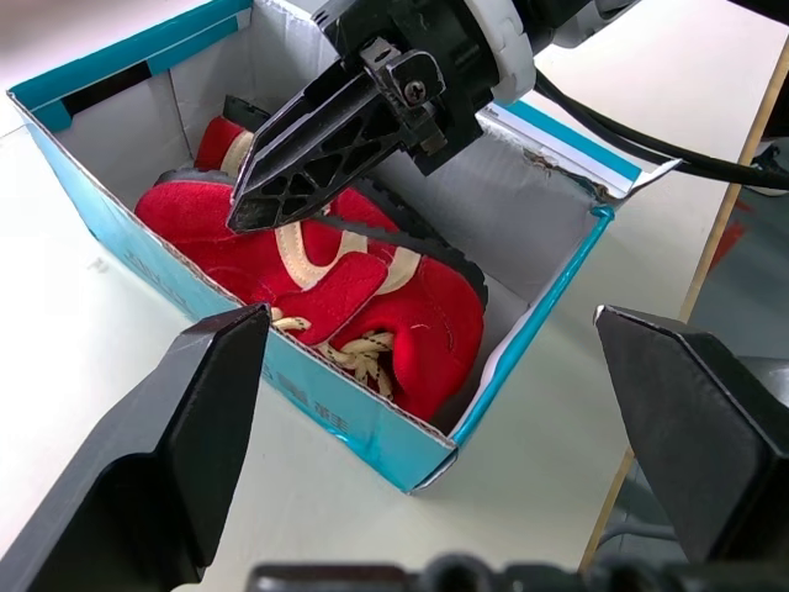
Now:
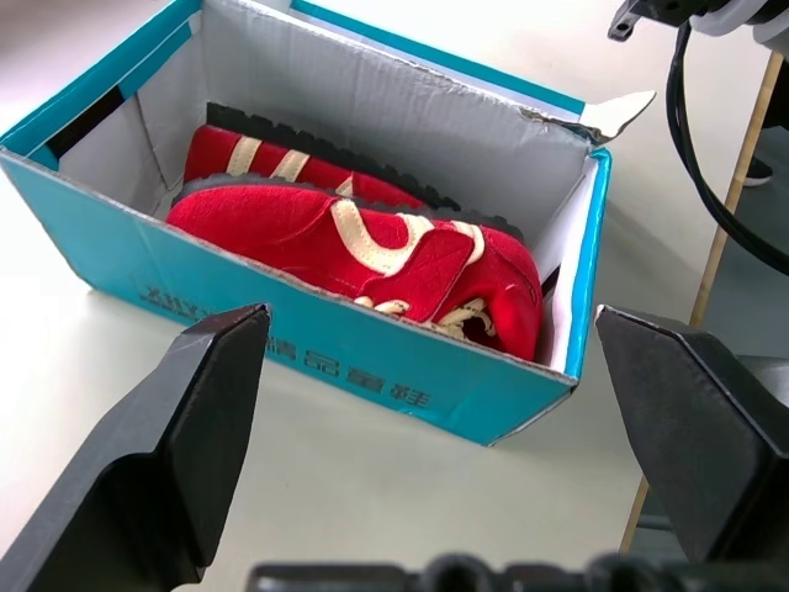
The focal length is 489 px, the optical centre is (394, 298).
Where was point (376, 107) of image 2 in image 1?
hidden
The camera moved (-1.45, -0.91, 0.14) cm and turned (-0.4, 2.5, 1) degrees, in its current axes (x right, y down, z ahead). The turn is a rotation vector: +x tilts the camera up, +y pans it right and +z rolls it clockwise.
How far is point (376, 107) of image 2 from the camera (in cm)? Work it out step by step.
Match in image 1: hidden, so can't triangulate
Estimated depth ≈ 22.4 cm
